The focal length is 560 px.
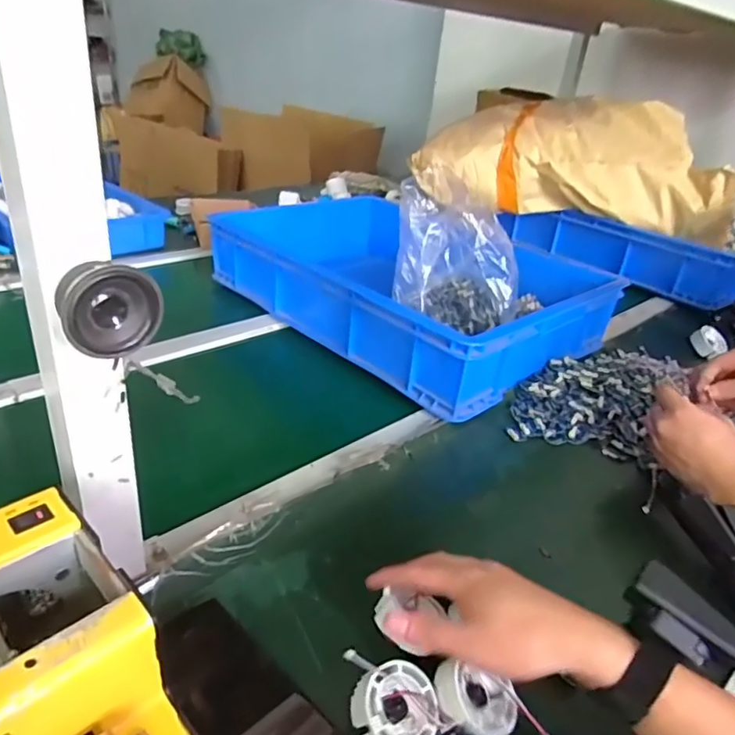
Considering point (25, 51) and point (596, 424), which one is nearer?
point (25, 51)

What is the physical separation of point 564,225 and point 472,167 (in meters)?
0.25

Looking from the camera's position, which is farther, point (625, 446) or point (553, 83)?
point (553, 83)

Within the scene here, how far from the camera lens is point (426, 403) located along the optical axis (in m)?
0.71

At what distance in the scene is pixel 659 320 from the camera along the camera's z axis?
3.559 feet

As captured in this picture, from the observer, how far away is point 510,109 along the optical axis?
124.7 cm

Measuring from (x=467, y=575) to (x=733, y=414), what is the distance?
0.59 meters

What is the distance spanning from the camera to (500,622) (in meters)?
0.36

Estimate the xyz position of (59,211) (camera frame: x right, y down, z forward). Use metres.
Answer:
(-0.165, -0.083, 0.294)

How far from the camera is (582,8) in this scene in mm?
1656

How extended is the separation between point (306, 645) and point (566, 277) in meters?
0.74

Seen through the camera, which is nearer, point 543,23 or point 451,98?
point 543,23

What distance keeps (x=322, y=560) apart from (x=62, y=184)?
36.2 centimetres

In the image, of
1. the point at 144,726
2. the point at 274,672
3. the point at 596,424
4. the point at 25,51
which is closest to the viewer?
the point at 25,51

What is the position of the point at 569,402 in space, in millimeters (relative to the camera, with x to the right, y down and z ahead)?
(271, 47, 754)

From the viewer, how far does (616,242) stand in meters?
1.22

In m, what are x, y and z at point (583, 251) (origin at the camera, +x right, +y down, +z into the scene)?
(0.492, -0.264, 1.288)

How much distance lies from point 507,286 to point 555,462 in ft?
0.80

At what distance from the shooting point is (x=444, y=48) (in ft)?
7.09

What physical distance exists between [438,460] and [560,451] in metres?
0.16

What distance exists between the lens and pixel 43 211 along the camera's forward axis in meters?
0.29

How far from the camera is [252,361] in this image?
0.96 meters

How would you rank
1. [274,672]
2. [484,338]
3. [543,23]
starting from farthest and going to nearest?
1. [543,23]
2. [484,338]
3. [274,672]
